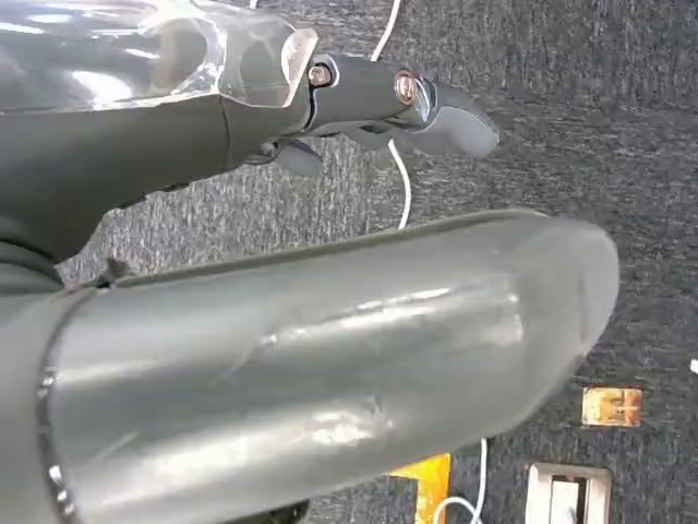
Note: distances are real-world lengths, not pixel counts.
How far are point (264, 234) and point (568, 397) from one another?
0.515m

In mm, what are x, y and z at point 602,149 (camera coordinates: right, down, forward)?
(378, -168, 669)

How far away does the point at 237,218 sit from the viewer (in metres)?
0.728

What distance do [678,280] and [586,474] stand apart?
1.032 ft

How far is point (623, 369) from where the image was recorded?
654mm

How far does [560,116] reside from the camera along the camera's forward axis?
2.224ft

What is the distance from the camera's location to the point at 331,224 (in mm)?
714

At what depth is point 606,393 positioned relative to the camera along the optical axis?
0.653 meters

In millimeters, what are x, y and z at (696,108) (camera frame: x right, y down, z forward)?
(516, -228, 654)

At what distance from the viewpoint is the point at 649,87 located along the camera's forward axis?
663 mm

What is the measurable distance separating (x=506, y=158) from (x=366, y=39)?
0.279 m

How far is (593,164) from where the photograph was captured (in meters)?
0.670

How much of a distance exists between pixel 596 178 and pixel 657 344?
260mm

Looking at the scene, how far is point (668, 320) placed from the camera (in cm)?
64.9

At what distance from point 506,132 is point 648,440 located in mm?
499

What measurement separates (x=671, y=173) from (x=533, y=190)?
20.4 centimetres

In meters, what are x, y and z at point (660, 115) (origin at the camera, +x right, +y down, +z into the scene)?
(0.463, -0.219, 0.660)

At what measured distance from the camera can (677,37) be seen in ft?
2.166
